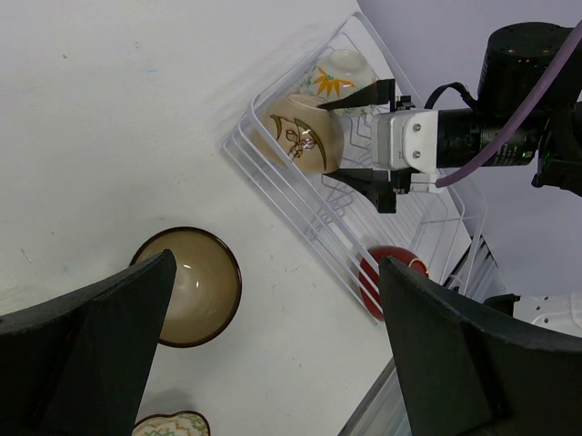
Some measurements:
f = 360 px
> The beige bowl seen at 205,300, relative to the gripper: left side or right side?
left
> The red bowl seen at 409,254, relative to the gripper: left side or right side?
right
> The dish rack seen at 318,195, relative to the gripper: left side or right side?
right
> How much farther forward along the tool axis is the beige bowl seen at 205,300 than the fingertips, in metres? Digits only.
0.094
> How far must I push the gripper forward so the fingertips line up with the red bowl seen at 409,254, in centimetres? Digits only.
21.1
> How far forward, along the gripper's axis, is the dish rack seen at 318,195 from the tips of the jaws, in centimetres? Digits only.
18.7
